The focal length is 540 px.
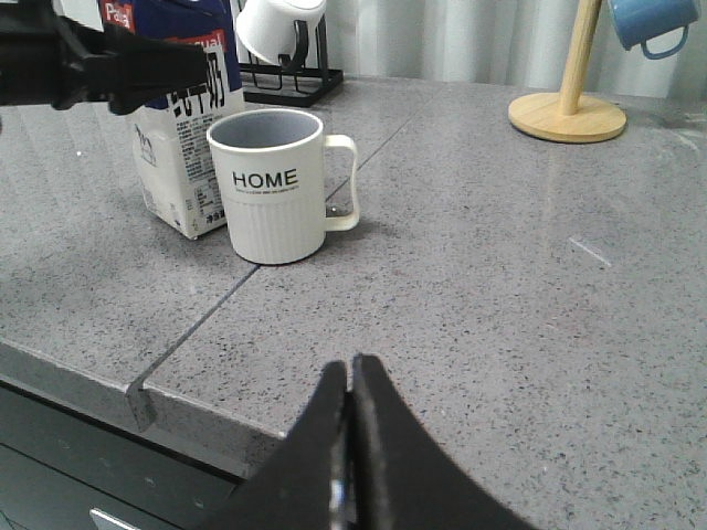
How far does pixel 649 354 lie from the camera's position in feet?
1.065

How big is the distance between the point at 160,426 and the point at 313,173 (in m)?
0.193

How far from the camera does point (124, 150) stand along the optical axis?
612 millimetres

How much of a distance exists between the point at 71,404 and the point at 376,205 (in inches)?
11.06

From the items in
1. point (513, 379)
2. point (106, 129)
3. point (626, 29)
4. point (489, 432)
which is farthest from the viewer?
point (106, 129)

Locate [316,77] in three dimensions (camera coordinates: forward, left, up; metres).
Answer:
(0.799, 0.049, 0.255)

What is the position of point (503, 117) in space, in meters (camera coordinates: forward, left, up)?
(0.657, -0.184, 0.162)

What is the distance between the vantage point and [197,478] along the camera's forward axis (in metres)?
0.396

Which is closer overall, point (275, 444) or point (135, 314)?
point (275, 444)

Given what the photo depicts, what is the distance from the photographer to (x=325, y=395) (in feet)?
0.314

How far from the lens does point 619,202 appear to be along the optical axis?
0.477m

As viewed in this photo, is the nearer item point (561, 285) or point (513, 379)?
point (513, 379)

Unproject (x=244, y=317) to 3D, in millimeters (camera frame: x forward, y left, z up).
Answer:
(367, 71, -44)

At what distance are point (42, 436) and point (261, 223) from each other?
0.286 m

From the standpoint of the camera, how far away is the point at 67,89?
32.8 cm

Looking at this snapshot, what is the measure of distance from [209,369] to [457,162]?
34.0 centimetres

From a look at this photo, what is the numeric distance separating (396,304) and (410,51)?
546 mm

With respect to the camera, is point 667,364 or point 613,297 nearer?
point 667,364

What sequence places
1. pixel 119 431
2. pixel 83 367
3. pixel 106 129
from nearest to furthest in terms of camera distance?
1. pixel 83 367
2. pixel 119 431
3. pixel 106 129

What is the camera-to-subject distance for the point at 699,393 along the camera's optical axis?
29.9 centimetres

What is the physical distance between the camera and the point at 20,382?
1.248 ft

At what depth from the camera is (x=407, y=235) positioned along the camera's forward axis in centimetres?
44.5
